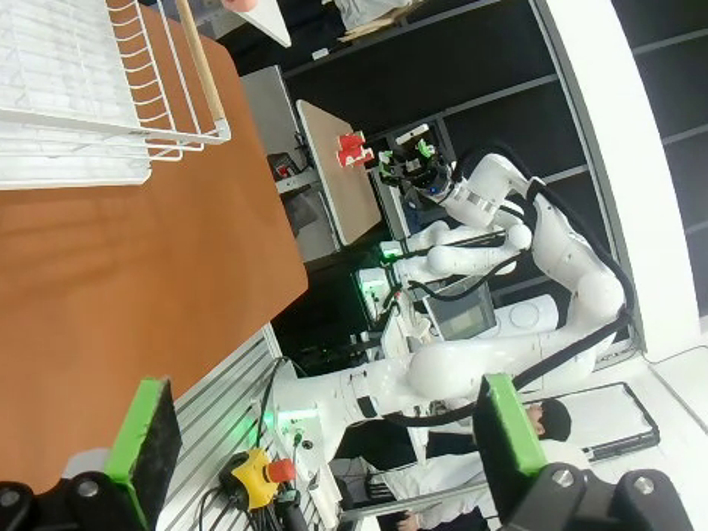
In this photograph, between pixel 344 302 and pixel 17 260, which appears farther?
pixel 344 302

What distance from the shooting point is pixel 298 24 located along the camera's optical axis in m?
2.712

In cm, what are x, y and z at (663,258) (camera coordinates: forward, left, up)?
(474.7, -301.1, 3.4)

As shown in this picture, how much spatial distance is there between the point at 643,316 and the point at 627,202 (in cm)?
114.4

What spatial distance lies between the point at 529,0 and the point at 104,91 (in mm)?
4782

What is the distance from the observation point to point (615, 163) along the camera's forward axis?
4.627 metres

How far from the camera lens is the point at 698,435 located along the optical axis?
3154 mm

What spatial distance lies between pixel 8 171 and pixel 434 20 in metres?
4.768

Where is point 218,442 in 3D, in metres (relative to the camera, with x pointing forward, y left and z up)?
(0.832, 0.215, -0.287)

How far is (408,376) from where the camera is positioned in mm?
1015

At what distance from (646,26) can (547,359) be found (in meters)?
4.939

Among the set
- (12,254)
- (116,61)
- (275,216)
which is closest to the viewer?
(12,254)

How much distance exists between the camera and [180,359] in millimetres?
645

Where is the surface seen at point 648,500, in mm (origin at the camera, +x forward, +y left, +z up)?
(96, -62, -49)

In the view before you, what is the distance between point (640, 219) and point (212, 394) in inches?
192.12

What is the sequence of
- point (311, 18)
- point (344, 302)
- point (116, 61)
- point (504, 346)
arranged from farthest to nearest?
point (311, 18)
point (344, 302)
point (504, 346)
point (116, 61)

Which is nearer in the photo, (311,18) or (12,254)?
(12,254)

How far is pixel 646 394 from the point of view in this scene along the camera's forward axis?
159.29 inches

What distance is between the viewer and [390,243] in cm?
296.5

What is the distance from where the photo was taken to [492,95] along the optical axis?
184.57 inches

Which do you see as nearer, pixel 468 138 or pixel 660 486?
pixel 660 486

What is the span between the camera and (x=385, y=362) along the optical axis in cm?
106.4

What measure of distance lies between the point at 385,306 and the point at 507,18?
11.659 feet
